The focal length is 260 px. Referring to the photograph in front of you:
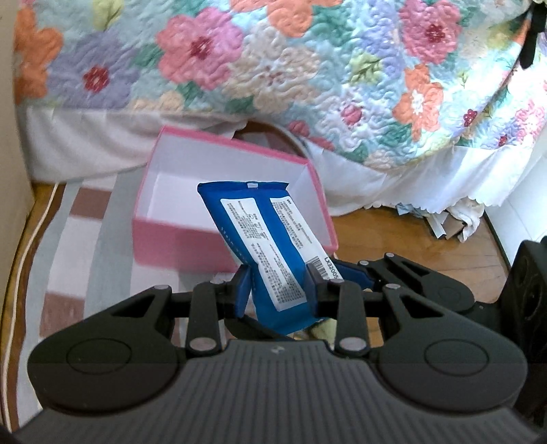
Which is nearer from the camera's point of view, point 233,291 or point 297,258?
point 233,291

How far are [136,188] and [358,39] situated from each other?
452 mm

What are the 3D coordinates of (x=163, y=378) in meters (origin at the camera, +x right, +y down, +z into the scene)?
(-0.026, 0.039, 0.046)

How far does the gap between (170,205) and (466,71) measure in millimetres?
715

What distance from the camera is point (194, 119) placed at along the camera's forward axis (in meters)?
0.451

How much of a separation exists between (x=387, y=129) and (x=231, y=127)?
306mm

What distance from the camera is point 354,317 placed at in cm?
7.3

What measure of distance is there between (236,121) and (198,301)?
0.455 metres

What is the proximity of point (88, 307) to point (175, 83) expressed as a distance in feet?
1.263

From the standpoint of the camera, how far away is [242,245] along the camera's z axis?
0.514 ft

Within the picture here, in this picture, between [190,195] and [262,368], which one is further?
[190,195]

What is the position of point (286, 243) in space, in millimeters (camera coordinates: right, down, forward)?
(7, 22, 168)

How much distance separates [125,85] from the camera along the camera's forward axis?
33.5 centimetres

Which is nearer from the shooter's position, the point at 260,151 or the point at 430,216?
the point at 260,151

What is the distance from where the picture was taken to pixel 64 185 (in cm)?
33.6

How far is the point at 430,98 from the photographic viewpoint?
1.450 ft

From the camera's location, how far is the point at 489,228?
4.551ft

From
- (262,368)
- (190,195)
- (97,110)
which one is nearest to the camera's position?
(262,368)

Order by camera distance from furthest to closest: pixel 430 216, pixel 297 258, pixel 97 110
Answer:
pixel 430 216, pixel 97 110, pixel 297 258

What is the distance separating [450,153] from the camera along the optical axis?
22.80 inches

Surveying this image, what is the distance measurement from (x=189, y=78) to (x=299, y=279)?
398mm

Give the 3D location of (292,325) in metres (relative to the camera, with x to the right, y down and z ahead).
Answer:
(0.009, 0.067, 0.138)

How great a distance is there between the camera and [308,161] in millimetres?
483
